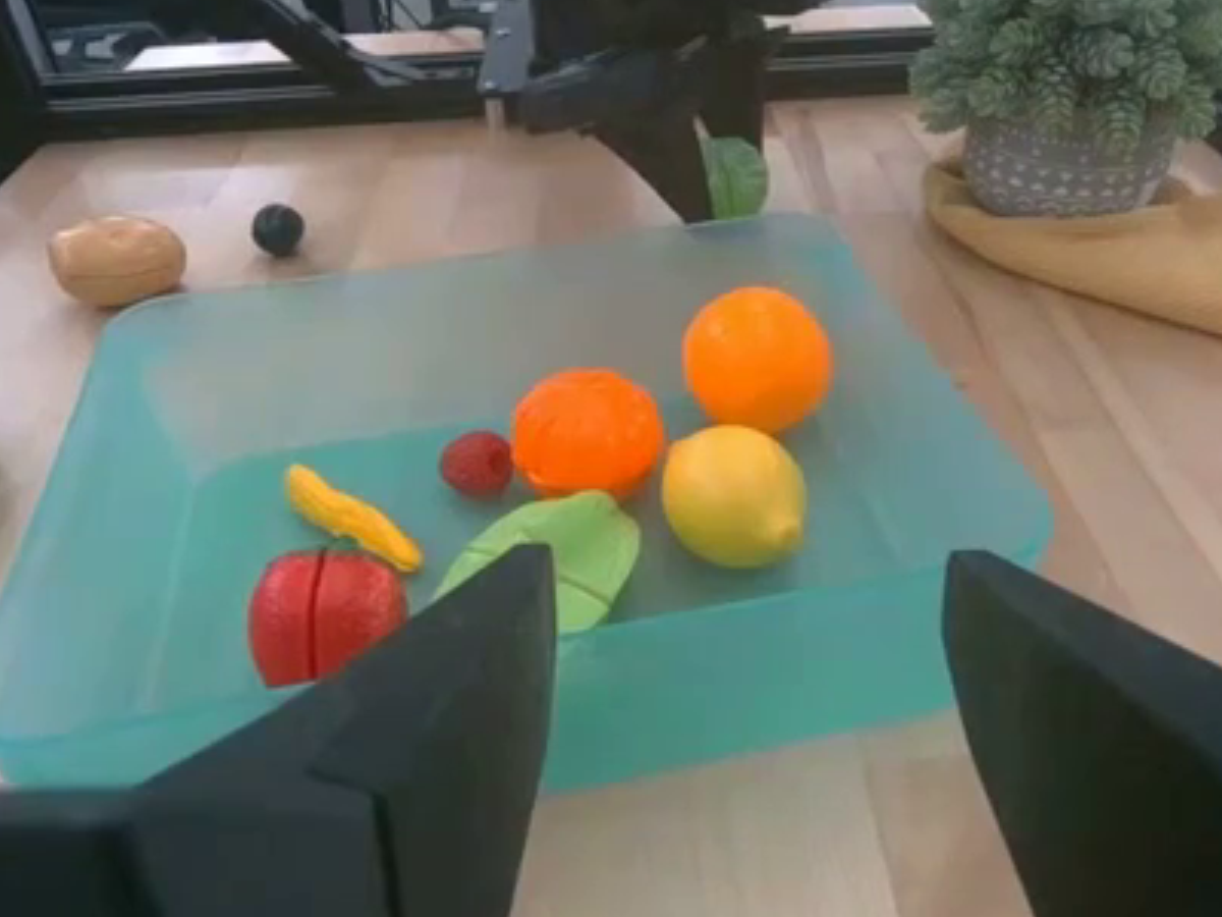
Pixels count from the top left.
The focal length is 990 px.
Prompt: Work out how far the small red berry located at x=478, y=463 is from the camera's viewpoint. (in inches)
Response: 13.5 inches

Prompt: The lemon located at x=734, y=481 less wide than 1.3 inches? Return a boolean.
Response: false

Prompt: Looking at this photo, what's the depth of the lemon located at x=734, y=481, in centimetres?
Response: 29.8 centimetres

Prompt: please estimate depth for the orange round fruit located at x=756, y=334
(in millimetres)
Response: 343 millimetres

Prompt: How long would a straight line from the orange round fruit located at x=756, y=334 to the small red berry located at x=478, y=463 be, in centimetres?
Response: 10.6 centimetres

